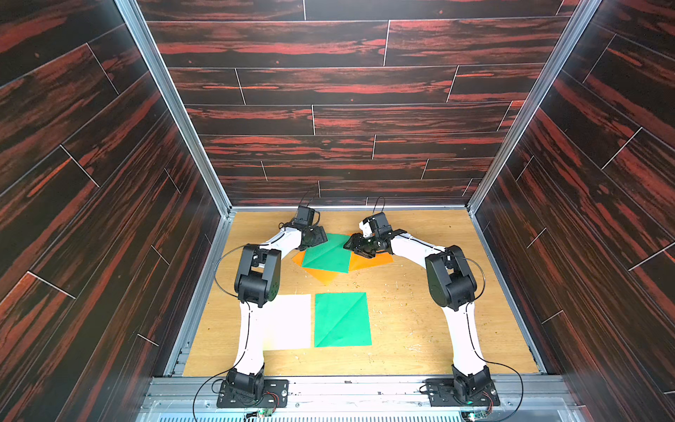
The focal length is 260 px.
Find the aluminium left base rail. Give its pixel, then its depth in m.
(176, 366), 0.822 m
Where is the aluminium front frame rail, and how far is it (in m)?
(193, 398), 0.686 m
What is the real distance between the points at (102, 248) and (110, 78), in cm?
41.8
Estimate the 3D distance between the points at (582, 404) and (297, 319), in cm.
85.6
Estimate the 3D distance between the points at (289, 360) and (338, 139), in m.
0.790
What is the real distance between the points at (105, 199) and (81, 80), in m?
0.260
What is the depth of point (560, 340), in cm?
77.9
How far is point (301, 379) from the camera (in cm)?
79.1
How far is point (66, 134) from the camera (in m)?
0.534
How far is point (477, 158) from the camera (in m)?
1.052
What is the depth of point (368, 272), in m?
1.014
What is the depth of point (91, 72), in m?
0.586
